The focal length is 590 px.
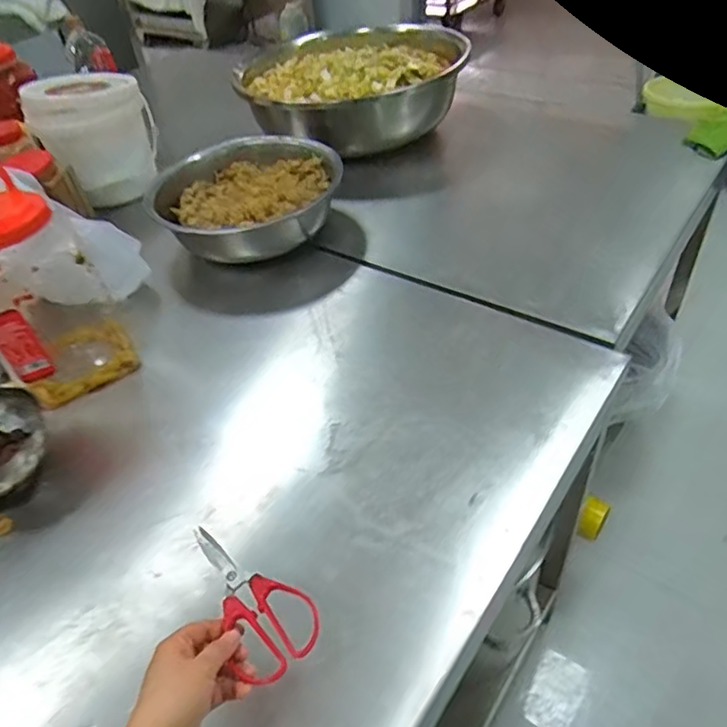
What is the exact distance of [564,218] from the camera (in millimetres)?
1175

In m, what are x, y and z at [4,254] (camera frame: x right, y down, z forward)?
(-0.437, -0.132, 0.723)

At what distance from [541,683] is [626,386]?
0.686 m

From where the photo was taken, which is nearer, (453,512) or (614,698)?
(453,512)

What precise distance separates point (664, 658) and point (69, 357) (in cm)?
130.4

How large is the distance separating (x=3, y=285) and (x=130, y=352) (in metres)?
0.198

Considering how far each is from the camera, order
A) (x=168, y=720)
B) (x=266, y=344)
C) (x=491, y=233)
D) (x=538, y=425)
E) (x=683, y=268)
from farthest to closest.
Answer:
1. (x=683, y=268)
2. (x=491, y=233)
3. (x=266, y=344)
4. (x=538, y=425)
5. (x=168, y=720)

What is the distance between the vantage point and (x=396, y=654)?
56.8 centimetres

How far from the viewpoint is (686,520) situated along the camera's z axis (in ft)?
4.828

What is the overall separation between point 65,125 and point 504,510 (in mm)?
1088

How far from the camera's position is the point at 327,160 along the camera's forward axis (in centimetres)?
111.9

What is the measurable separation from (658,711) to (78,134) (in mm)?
1631

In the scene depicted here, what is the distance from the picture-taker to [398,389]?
0.807m

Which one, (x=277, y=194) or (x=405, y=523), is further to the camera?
(x=277, y=194)

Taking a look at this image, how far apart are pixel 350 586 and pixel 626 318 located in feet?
1.824

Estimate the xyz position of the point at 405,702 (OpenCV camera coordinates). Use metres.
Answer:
(0.038, 0.309, 0.541)

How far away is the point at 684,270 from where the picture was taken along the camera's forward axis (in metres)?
1.459

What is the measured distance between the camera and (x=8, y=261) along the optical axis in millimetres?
727

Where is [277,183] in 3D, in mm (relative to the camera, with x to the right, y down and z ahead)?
(-166, -345, 1136)

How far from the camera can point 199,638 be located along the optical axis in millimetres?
496

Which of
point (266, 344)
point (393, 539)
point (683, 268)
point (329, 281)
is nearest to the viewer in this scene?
point (393, 539)

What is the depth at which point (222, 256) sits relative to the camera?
1.026m

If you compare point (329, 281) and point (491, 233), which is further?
point (491, 233)
